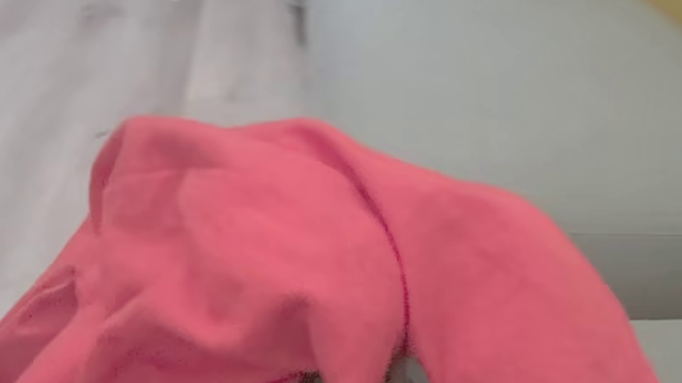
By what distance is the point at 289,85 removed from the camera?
5.217ft

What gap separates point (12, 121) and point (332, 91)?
781 mm

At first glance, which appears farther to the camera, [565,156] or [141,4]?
[141,4]

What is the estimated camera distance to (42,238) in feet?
3.397

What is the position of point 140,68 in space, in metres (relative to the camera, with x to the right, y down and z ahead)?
(-0.478, -0.286, 1.599)

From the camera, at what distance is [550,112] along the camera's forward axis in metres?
0.695

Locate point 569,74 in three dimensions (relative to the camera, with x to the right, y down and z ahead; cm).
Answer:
(27.3, -13.6, 77.7)

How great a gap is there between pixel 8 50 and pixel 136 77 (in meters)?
0.348

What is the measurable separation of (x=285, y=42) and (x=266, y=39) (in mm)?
58

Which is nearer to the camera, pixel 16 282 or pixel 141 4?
pixel 16 282

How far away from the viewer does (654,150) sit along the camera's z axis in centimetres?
65.5

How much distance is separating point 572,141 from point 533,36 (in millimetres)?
265

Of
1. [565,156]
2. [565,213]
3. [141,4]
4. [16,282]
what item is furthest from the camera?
[141,4]

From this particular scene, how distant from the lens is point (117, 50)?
1.674 metres

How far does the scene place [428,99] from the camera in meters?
0.721

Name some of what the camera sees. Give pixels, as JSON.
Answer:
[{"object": "red garment", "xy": [260, 255]}]

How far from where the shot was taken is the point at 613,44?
34.67 inches

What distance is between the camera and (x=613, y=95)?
2.446 ft
